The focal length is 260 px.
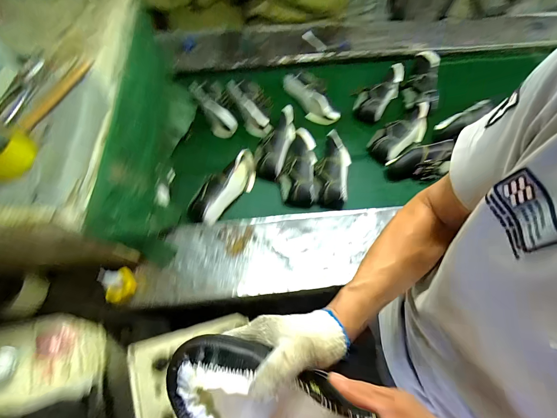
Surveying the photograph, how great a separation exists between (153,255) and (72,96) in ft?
1.522

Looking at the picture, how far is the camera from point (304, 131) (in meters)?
0.966

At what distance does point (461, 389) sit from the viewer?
29.7cm

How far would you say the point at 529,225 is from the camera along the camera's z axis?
0.666 feet

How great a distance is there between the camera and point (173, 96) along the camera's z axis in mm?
1097

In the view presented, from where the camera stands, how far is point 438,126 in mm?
1012

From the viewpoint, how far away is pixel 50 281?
757 mm

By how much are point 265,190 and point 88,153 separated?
526mm

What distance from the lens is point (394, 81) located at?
105.8 centimetres

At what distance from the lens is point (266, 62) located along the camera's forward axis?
115.9 centimetres

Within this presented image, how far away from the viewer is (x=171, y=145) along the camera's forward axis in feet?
3.565

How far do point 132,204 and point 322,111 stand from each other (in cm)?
75.4

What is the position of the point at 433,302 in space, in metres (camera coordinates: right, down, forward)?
(0.180, 0.109, 0.308)

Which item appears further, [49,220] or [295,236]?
[295,236]

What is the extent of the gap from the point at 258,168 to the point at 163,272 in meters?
0.482

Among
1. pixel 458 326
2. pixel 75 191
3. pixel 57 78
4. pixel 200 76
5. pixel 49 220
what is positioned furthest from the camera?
pixel 200 76

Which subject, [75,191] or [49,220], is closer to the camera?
[49,220]

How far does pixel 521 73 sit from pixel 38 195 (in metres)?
1.934

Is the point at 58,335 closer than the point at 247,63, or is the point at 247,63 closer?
the point at 58,335

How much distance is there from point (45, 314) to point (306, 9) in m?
2.066

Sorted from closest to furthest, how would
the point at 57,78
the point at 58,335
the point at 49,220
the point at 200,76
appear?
1. the point at 49,220
2. the point at 57,78
3. the point at 58,335
4. the point at 200,76

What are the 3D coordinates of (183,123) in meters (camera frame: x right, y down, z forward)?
(-0.368, -0.333, 1.026)

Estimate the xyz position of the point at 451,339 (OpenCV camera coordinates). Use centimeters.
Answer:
(19.1, 14.4, 29.2)
